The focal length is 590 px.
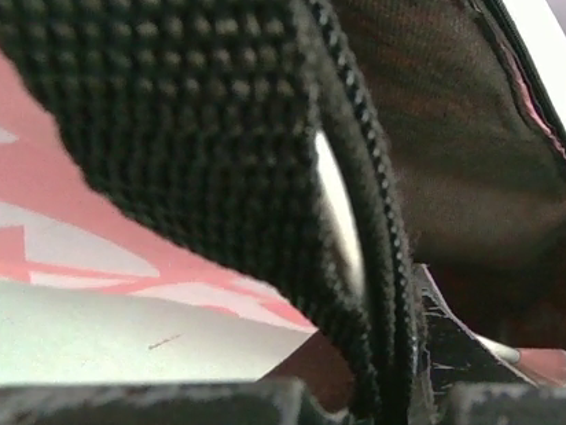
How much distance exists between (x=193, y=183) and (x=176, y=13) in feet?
0.06

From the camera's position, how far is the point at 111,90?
6.2cm

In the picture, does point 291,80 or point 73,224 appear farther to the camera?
point 73,224

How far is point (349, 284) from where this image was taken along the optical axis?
0.234ft

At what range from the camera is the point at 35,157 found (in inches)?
10.20

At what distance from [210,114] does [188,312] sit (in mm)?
235

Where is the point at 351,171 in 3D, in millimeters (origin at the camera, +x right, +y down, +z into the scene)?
(8, -5, 66)

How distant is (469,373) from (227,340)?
0.742 ft

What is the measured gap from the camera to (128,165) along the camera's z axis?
0.223 feet

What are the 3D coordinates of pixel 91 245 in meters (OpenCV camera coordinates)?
(-0.077, 0.014, 0.266)

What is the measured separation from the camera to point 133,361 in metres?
0.27

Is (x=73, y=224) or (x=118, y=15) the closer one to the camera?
(x=118, y=15)

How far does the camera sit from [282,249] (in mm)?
70

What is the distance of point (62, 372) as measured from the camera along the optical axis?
0.818 ft

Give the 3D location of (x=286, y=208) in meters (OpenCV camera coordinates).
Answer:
(0.001, 0.000, 0.066)

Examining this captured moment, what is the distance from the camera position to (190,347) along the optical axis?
283mm

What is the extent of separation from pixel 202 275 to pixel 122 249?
0.04 m

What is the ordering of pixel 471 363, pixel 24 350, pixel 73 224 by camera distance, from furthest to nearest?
pixel 73 224
pixel 24 350
pixel 471 363

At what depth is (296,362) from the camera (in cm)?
8.7

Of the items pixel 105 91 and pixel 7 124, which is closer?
pixel 105 91

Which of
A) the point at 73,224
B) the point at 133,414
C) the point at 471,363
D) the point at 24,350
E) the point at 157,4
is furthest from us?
the point at 73,224

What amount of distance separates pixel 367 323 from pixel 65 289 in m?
0.20
